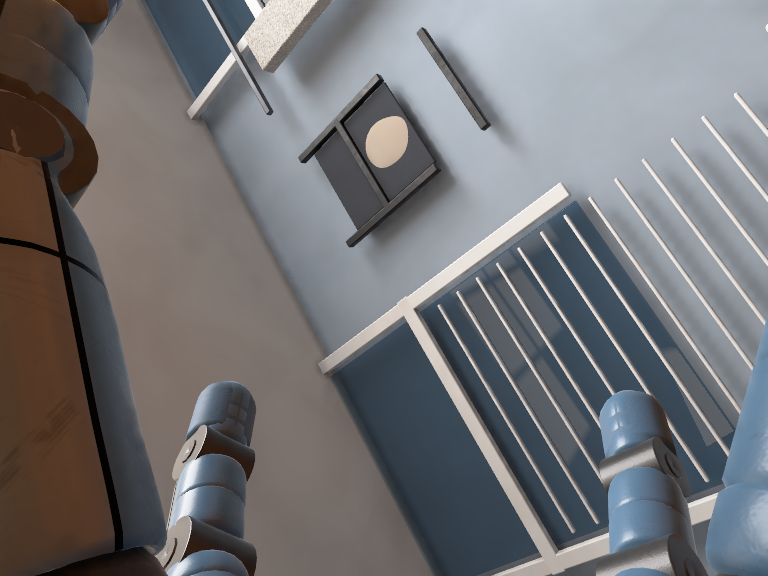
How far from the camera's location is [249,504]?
1.729 metres

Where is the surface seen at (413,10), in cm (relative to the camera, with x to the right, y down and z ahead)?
(10.3, -96.8, 201.9)

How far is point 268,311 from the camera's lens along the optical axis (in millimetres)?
2253

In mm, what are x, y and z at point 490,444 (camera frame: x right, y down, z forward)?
(350, 514, 1902)

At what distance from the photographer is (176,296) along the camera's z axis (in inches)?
77.61

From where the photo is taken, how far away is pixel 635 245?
1.680 meters

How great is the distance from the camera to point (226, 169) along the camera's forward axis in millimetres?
2571

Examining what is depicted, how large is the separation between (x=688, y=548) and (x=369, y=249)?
2.088 meters

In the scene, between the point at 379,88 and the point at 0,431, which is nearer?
the point at 0,431

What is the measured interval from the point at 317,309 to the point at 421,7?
1.189m

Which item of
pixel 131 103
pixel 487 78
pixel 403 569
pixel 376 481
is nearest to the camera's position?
pixel 487 78

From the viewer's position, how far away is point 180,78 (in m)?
2.710

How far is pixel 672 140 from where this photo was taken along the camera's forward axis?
1.550m

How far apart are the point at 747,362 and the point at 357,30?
168.3 cm

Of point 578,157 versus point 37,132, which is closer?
point 37,132

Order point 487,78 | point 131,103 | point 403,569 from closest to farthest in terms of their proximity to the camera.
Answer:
point 487,78 < point 403,569 < point 131,103

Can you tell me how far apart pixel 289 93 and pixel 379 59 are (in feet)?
1.466

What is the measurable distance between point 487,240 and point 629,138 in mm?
503

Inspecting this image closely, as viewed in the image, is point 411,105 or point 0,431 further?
point 411,105

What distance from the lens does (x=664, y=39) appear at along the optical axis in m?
1.598

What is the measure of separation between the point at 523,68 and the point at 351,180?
0.711 meters

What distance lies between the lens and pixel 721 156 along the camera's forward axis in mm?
1545

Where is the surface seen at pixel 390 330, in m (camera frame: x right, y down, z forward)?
(0.024, 0.160, 2.176)
